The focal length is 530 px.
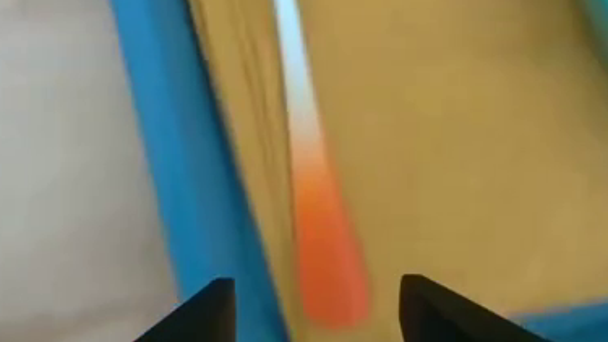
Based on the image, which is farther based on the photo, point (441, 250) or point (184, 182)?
point (441, 250)

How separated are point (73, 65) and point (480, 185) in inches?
5.05

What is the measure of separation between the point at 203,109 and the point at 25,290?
7.8 centimetres

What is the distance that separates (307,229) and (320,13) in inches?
2.47

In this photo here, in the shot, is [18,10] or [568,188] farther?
[568,188]

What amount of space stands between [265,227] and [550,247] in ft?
0.291

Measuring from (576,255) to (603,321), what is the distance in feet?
0.116

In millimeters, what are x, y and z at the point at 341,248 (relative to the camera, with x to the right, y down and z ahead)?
(11, 24, 161)

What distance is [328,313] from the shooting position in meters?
0.161

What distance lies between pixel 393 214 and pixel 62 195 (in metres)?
0.100

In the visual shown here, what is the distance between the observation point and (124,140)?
0.154 meters

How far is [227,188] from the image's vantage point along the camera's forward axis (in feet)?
0.511

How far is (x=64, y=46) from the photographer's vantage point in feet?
0.490

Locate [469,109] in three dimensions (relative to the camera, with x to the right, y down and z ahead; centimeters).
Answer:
(5.1, -1.9, 16.7)

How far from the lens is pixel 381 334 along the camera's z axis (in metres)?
0.166

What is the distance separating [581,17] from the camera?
16.9cm

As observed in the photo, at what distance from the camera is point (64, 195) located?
152mm

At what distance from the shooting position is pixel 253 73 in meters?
0.152

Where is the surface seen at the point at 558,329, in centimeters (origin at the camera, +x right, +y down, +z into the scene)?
(8.6, 5.4, 18.1)

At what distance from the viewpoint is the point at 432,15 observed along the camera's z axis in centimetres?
16.3
